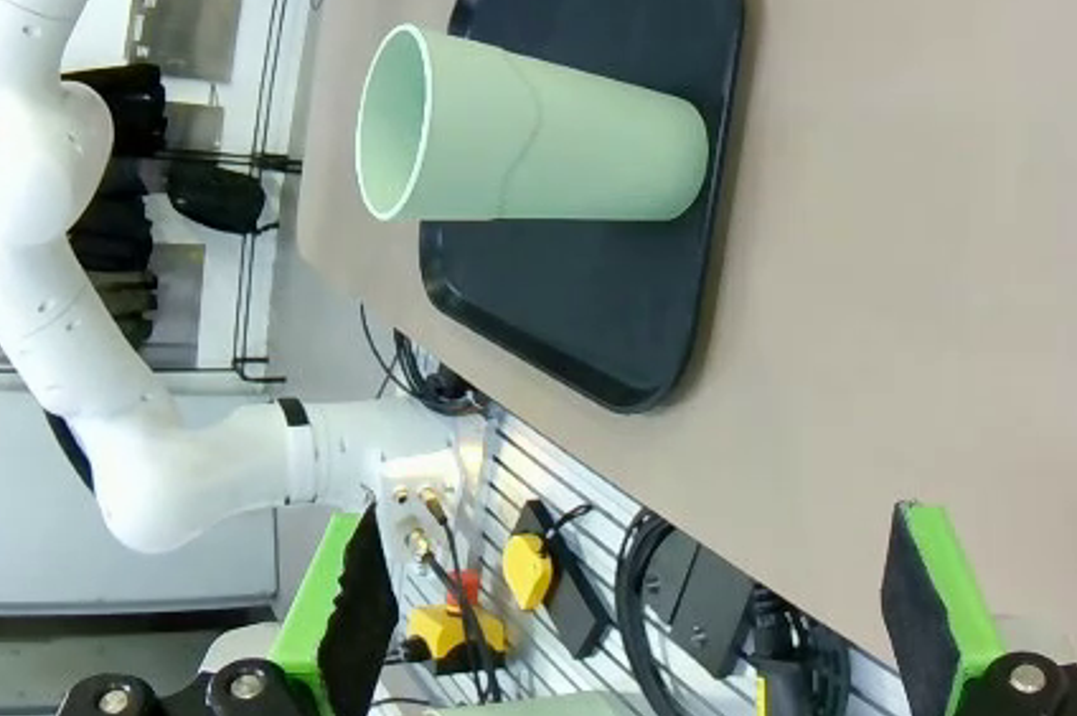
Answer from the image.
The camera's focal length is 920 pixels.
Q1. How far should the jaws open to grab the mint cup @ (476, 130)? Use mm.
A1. about 72 millimeters

